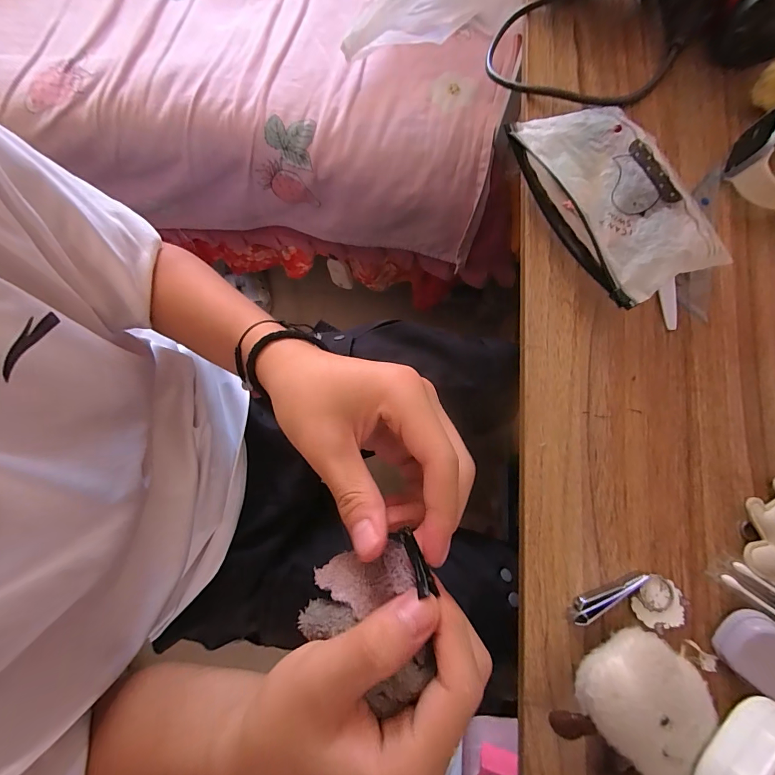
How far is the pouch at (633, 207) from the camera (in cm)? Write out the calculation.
Opposite edges: (523, 121), (646, 301)
Real size ≈ 16.7 cm
Size in the image = √((646 - 523)² + (301 - 121)²) = 218 px
Focal length ≈ 380 px
Distance from the camera = focal length × real size / size in the image = 380 × 16.7 / 218 = 29.1 cm
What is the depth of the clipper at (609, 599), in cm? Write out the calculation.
Opposite edges: (574, 624), (648, 573)
Real size ≈ 5.9 cm
Size in the image = √((648 - 574)² + (624 - 573)²) = 90 px
Distance from the camera = focal length × real size / size in the image = 380 × 5.9 / 90 = 24.9 cm
